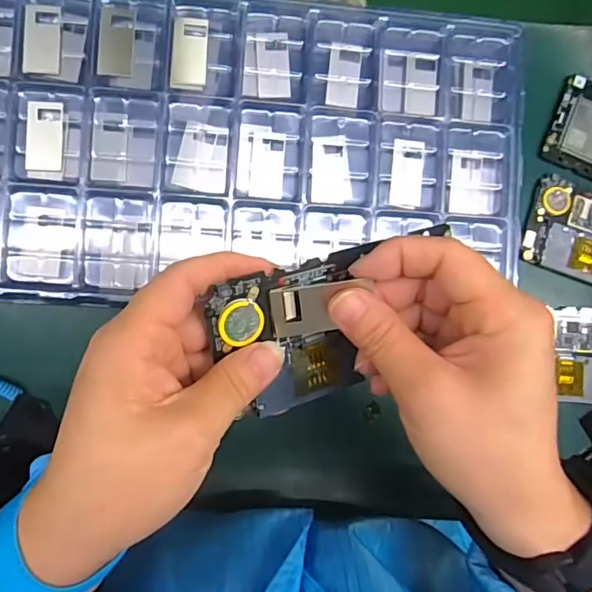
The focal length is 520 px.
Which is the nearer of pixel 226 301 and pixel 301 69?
pixel 226 301

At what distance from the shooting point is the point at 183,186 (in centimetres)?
33.0

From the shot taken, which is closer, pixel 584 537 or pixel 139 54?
pixel 584 537

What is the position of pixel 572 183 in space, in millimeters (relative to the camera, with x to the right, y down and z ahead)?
(198, -83, 391)

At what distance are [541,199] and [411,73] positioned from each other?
131 mm

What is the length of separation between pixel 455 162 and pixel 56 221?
26.9cm

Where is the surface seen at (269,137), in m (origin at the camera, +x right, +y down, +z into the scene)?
(-0.019, -0.106, 0.339)

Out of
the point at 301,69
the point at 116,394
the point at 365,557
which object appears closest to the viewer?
the point at 116,394

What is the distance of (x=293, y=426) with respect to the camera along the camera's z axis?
0.369 m

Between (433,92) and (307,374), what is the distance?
0.750 ft

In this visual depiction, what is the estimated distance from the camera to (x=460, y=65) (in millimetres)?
363

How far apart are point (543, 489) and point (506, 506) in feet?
0.049

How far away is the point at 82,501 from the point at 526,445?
0.160 m

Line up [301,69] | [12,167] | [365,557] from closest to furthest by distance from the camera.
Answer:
1. [365,557]
2. [12,167]
3. [301,69]

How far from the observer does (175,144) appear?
0.327 meters

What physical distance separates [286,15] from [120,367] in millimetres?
269

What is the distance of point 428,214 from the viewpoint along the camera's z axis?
1.169 feet

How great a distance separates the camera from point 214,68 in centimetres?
33.5

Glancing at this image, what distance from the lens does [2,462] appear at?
0.228m

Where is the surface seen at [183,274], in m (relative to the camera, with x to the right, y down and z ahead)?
(-0.045, -0.009, 0.200)

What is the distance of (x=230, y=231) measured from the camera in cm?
33.2

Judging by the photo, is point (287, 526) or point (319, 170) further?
point (319, 170)

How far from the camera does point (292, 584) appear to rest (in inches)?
9.32
